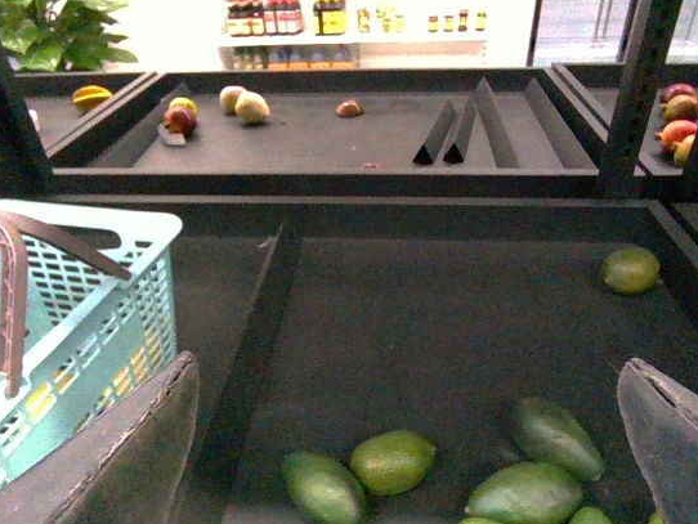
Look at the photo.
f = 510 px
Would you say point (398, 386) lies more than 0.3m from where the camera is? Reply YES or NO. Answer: YES
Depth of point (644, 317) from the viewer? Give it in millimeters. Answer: Close to 705mm.
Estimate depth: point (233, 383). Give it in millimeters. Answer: 567mm, roughly.
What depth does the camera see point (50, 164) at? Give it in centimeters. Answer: I'd estimate 105.4cm.
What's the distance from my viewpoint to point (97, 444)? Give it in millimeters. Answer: Maybe 73mm.
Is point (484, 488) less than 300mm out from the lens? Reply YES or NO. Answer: NO
